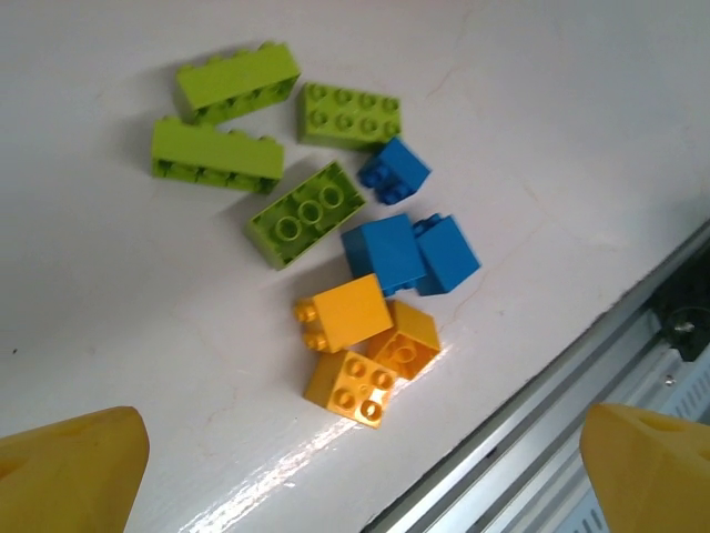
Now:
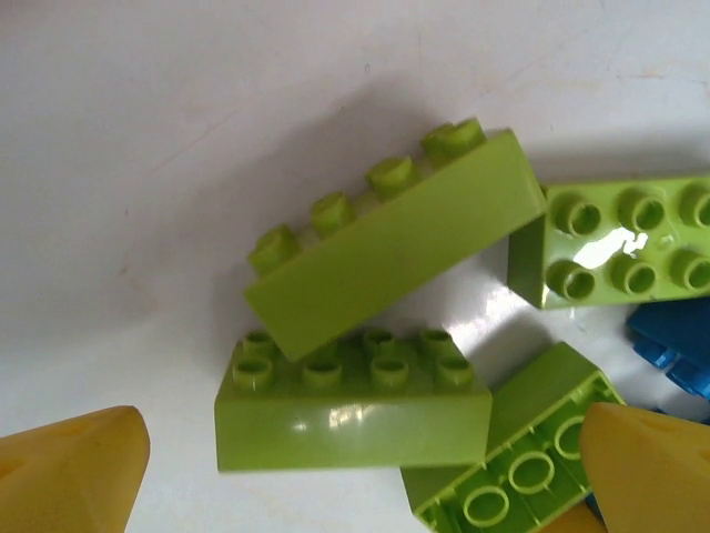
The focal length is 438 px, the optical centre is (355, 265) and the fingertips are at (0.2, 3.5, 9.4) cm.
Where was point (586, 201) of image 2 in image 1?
[321, 87]
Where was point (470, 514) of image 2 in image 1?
[282, 234]
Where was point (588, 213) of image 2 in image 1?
[323, 93]
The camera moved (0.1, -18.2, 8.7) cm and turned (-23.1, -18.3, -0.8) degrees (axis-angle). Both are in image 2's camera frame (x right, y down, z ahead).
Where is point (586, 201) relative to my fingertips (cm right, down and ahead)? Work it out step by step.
Same point in image 1: (321, 87)
Lens distortion: small
With the camera's turn undone = (321, 87) rotated by (23.1, 18.3, 0.8) degrees = (482, -189)
Disparity in y = -189 − 201 = -390 px
Pixels from centre = -189 − 265 = -454 px
Depth = (focal length × move down − pixels from centre × move ahead) / disparity = (438 × (-18.2) − (-454) × 8.7) / (-390) = (-7971.6 − (-3949.8)) / (-390) = -4021.8 / (-390) = 10.3 cm
Right of the camera = (x − centre x) × depth / focal length = (586 − 355) × 10.3 / 438 = 5.4 cm
Down from the camera = (y − centre y) × depth / focal length = (201 − 265) × 10.3 / 438 = -1.5 cm
From the fingertips = (right, down, depth) − fingertips = (5.4, -1.5, 10.3) − (0.2, 3.5, 9.4) = (5.2, -5.0, 0.9) cm
Is that point where the fingertips would close? no
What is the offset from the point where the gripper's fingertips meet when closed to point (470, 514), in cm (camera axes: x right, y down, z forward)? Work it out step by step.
Same point in image 1: (282, 234)
Lens distortion: small
With the camera's turn undone = (282, 234) rotated by (23.1, 18.3, 0.8) degrees = (427, 39)
Disparity in y = 39 − 514 = -475 px
Pixels from centre = 39 − 265 = -226 px
Depth = (focal length × move down − pixels from centre × move ahead) / disparity = (438 × (-18.2) − (-226) × 8.7) / (-475) = (-7971.6 − (-1966.2)) / (-475) = -6005.4 / (-475) = 12.6 cm
Right of the camera = (x − centre x) × depth / focal length = (470 − 355) × 12.6 / 438 = 3.3 cm
Down from the camera = (y − centre y) × depth / focal length = (514 − 265) × 12.6 / 438 = 7.2 cm
From the fingertips = (right, down, depth) − fingertips = (3.3, 7.2, 12.6) − (0.2, 3.5, 9.4) = (3.1, 3.7, 3.2) cm
Is that point where the fingertips would close? no
